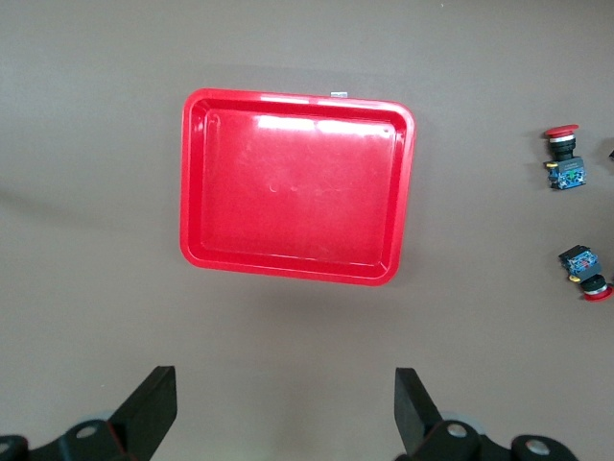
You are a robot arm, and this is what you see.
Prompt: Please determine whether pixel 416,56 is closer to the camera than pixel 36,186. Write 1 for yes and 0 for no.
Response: 1

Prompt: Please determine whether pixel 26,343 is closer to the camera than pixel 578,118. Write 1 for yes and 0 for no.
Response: 0

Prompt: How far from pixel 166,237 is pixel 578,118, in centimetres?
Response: Roughly 63.7 cm.

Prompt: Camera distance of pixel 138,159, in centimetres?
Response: Roughly 58.2 cm.

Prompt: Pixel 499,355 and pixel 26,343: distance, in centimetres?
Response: Roughly 81.4 cm.

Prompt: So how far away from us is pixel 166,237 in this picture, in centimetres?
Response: Roughly 60.2 cm.

